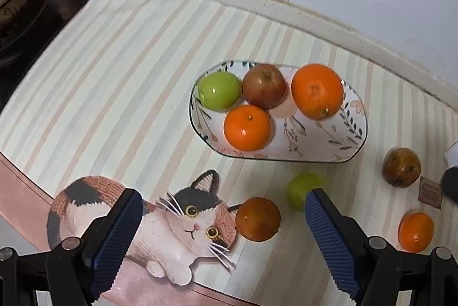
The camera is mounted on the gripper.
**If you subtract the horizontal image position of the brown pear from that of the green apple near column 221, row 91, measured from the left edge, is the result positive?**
No

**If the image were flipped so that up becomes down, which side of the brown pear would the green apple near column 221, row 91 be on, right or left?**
Left

